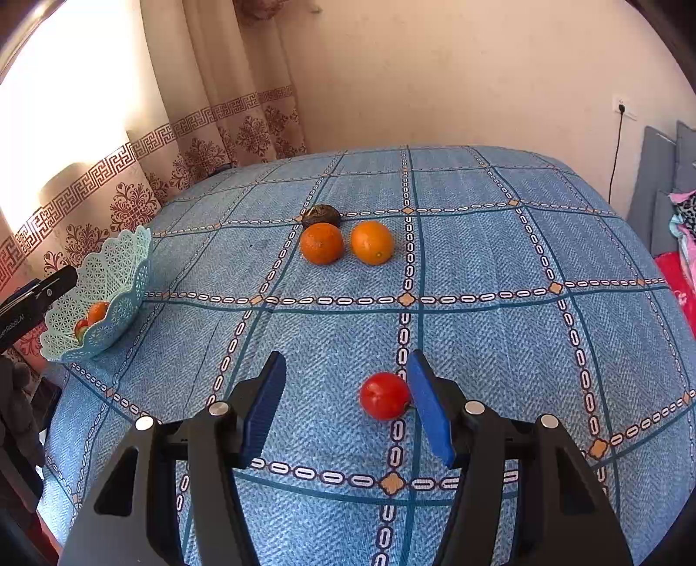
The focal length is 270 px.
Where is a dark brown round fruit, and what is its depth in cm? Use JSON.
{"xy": [320, 213], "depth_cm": 27.3}
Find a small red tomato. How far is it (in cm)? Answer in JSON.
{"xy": [385, 395], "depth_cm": 12.9}
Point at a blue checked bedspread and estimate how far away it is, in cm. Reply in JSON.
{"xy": [530, 297], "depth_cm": 17.0}
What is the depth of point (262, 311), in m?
0.213
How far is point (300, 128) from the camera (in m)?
1.005
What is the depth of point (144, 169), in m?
0.457
